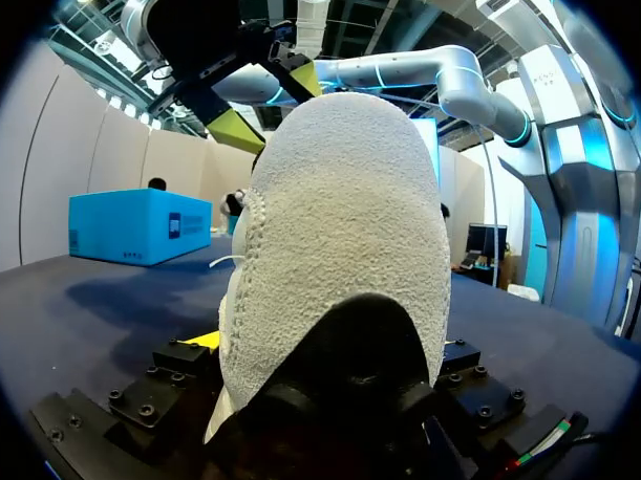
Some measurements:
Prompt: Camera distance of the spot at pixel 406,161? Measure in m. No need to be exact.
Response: ~0.07 metres

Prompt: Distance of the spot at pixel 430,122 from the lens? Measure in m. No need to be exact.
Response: ~1.50 metres

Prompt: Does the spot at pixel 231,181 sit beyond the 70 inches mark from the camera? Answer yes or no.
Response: yes

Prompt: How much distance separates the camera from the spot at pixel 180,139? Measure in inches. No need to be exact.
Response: ~81 inches

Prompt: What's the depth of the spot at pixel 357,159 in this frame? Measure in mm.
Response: ~63 millimetres

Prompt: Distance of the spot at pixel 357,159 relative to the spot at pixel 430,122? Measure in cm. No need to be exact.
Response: ~196 centimetres

